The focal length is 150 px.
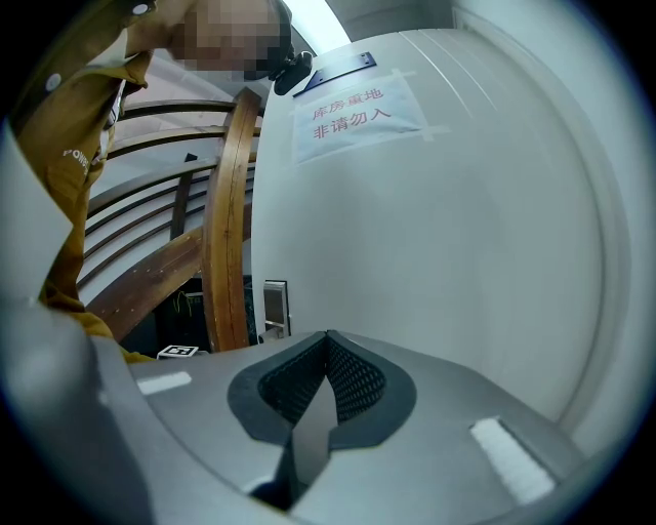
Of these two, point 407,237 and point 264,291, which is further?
point 264,291

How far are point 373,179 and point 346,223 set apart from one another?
0.094 m

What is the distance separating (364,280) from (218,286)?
608 millimetres

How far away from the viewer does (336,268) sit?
0.943ft

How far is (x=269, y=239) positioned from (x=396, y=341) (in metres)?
0.354

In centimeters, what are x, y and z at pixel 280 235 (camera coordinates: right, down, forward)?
(-11.3, -5.6, 35.5)

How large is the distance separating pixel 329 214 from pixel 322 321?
8.41 inches

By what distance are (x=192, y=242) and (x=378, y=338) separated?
82.7 centimetres

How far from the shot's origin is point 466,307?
18.5 cm

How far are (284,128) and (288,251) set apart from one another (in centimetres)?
37.1

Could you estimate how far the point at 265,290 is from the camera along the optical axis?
36.3 cm

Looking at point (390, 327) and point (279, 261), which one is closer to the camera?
point (390, 327)

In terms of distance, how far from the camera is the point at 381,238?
25.1 centimetres

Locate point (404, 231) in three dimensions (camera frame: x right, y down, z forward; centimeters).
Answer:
(12.4, -4.5, 23.5)

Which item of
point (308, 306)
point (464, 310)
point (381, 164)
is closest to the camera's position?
point (464, 310)

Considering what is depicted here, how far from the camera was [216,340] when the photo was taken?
1.780 feet

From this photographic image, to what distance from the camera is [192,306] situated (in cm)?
86.2

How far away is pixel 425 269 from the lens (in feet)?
0.715

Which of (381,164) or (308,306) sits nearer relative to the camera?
(381,164)

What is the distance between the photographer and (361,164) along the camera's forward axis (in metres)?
0.268

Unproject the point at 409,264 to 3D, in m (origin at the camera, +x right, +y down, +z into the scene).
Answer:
(0.130, 0.008, 0.230)

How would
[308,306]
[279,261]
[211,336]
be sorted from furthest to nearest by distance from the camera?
[211,336]
[279,261]
[308,306]

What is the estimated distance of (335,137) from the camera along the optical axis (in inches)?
11.54
